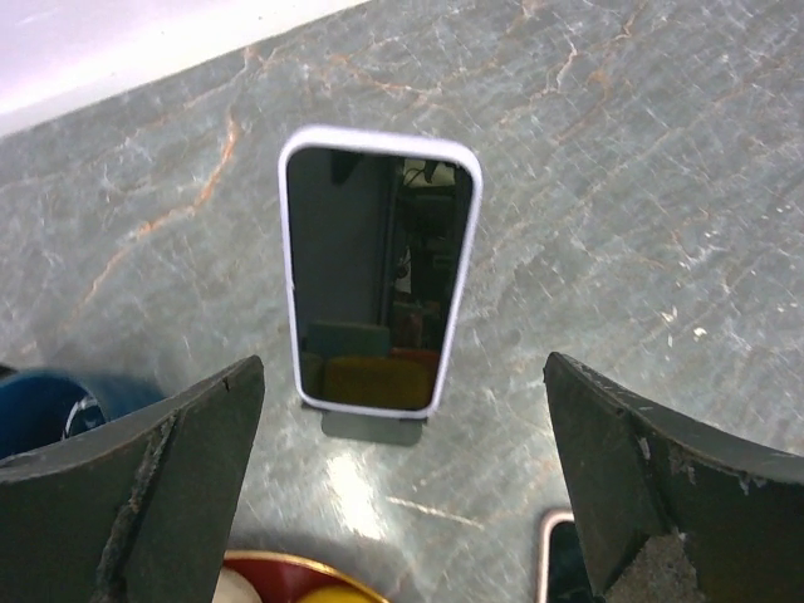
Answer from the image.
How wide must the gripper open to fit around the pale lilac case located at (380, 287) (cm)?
Best guess: 7.5 cm.
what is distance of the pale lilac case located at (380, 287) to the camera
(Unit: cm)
I'd say 21.1 cm.
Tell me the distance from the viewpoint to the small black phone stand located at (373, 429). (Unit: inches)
Depth: 13.5 in.
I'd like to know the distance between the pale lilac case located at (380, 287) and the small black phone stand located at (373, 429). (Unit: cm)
About 16.2 cm, straight-line.
